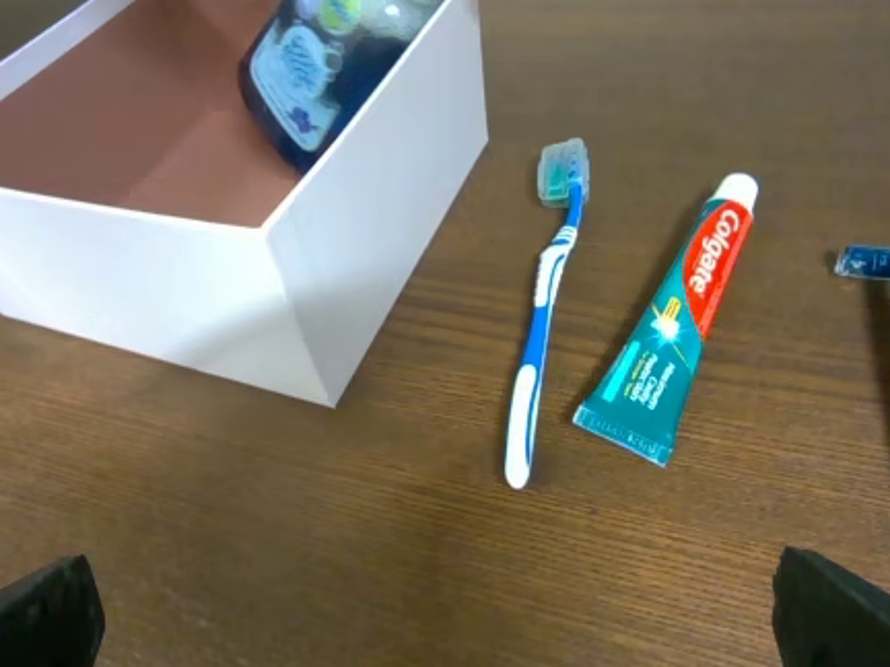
What's the horizontal offset of the toothbrush at 565,165 from the tool tip in this view?
Answer: Right by 6.9 cm
To aim straight at the toothbrush at 565,165, how far up or down in the end effector's frame should the gripper travel?
Answer: Up by 1.7 cm
The toothbrush at 565,165: still ahead of the fingertips after they advance 50 cm in the direction they face? Yes or no?
Answer: No
